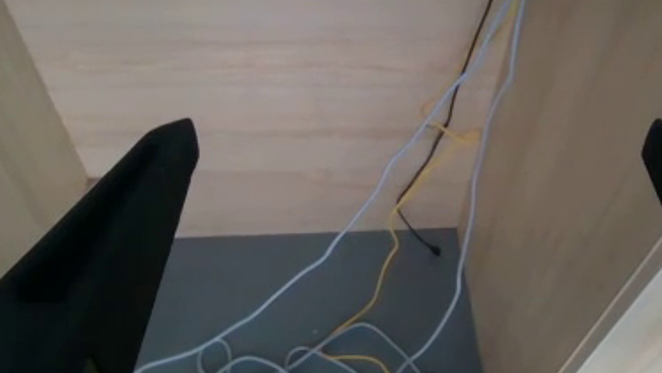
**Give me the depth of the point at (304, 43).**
Around 92.0 cm

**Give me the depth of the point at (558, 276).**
Around 74.7 cm

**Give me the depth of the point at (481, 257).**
Around 109.3 cm

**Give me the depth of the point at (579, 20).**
Around 65.6 cm

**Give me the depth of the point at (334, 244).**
Around 127.7 cm

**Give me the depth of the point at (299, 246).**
Around 128.5 cm

